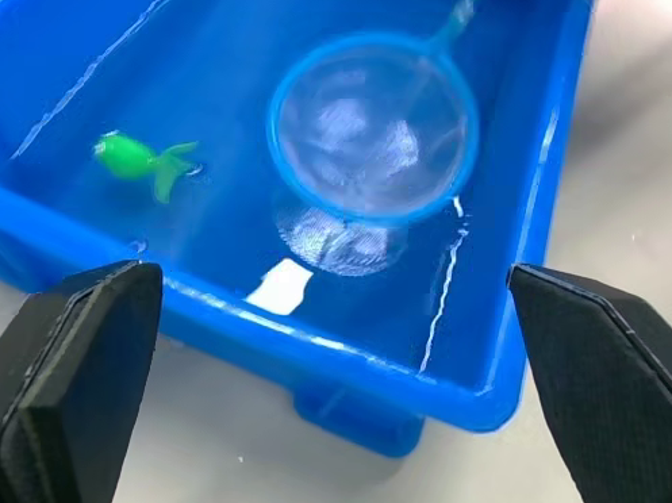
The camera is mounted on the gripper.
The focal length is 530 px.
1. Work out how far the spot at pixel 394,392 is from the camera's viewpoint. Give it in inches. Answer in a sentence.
The spot at pixel 394,392 sits 4.6 in from the camera.
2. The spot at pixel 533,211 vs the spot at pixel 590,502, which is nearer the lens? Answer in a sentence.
Looking at the spot at pixel 533,211 and the spot at pixel 590,502, what sits nearer the lens is the spot at pixel 590,502.
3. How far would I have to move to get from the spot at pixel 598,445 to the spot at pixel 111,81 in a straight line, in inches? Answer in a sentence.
distance from the spot at pixel 598,445 to the spot at pixel 111,81 is roughly 8.4 in
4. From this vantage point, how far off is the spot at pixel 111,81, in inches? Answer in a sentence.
The camera sees the spot at pixel 111,81 at a depth of 8.5 in.
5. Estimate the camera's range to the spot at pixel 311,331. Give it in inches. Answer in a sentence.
Along the camera's viewing axis, the spot at pixel 311,331 is 4.8 in out.
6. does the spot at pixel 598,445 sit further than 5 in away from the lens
no
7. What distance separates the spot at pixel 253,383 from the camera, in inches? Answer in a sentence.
Along the camera's viewing axis, the spot at pixel 253,383 is 7.3 in out.
